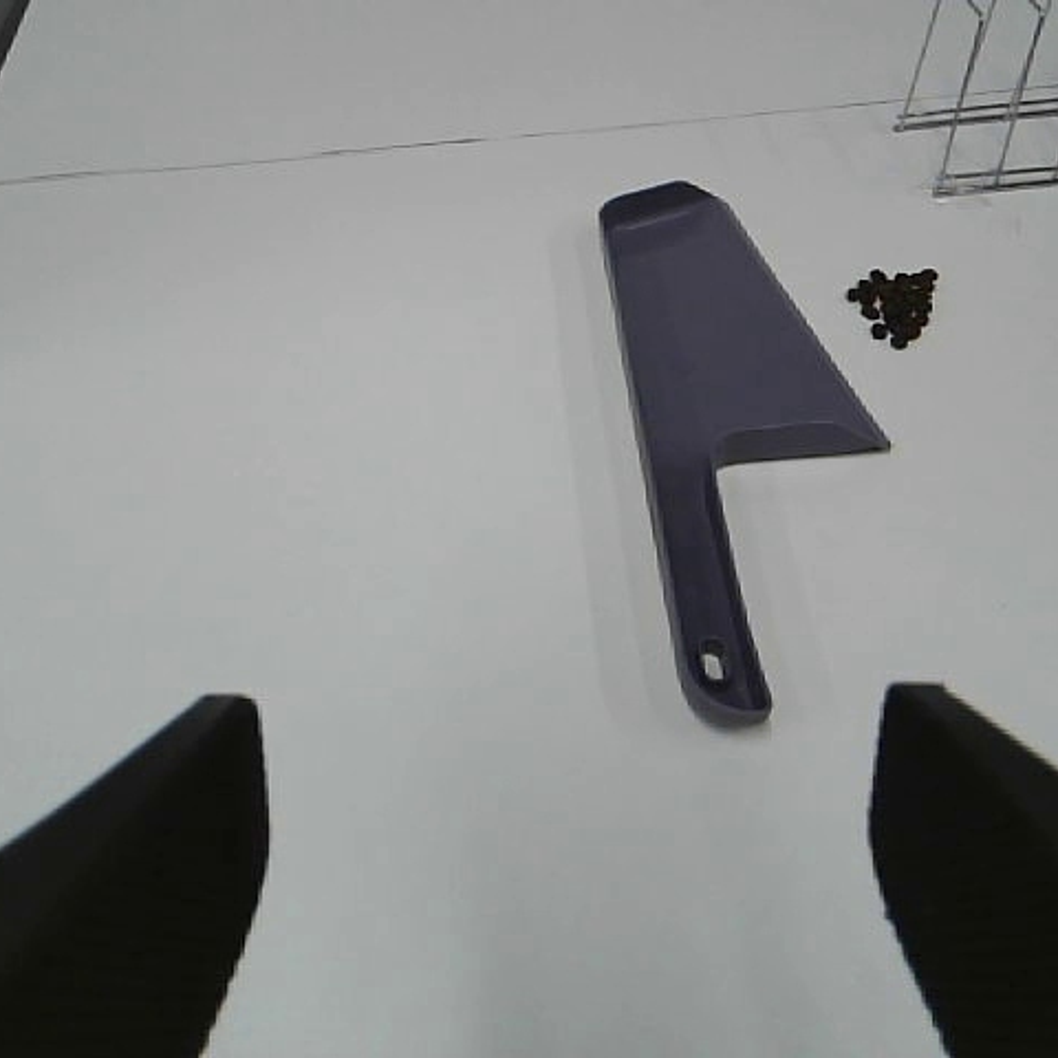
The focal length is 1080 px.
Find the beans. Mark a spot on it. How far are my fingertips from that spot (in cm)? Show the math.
Where the fingertips would meet: at (564, 767), depth ≈ 12.1 cm
Beans: at (895, 303), depth ≈ 56.6 cm
Ahead = object depth − fingertip depth = 56.6 − 12.1 = 44.5 cm
Right of the fingertips ≈ 17.2 cm
Down from the fingertips ≈ -12.4 cm
Total distance = √(ahead² + right² + down²) = √(44.5² + 17.2² + (-12.4)²) = 49.3 cm
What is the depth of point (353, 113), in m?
0.705
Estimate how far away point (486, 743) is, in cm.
40.3
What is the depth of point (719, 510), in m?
0.467
